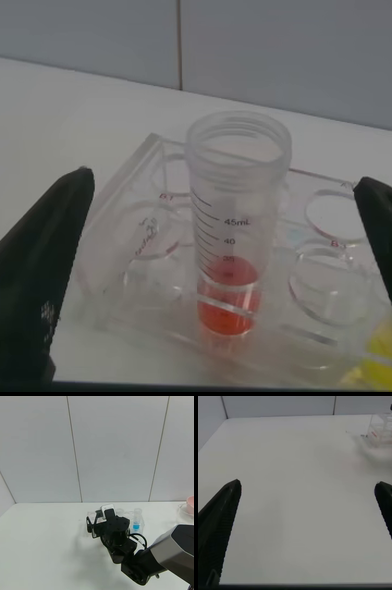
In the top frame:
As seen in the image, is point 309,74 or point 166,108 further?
point 166,108

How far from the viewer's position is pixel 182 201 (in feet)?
0.845

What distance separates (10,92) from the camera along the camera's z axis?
1.252 feet

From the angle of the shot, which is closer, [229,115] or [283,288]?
[283,288]

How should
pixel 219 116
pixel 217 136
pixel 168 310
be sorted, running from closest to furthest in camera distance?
pixel 168 310 < pixel 217 136 < pixel 219 116

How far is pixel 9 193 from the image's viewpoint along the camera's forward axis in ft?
0.869

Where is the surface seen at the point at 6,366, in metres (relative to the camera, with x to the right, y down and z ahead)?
(-0.036, 0.033, 0.067)

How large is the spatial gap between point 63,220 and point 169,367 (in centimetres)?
11.0

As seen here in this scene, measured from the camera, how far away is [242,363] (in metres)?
0.172

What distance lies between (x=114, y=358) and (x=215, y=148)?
180 millimetres

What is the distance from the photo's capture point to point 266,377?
167mm

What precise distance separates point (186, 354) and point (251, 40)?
26.6cm

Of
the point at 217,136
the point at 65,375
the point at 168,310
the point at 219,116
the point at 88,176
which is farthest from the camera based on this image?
the point at 219,116

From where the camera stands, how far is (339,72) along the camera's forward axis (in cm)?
30.7

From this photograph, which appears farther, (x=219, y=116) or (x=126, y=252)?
(x=219, y=116)

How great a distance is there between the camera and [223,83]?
0.354 metres

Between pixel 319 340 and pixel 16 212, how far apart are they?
0.694 feet

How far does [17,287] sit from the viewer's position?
7.4 cm

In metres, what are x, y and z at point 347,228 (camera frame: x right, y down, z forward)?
(0.102, 0.022, 0.237)

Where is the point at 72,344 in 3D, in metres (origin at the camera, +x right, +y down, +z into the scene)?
(-0.064, 0.077, 0.180)

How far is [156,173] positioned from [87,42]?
201 millimetres

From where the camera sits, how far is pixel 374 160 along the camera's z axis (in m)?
0.290

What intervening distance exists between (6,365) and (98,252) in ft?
0.521
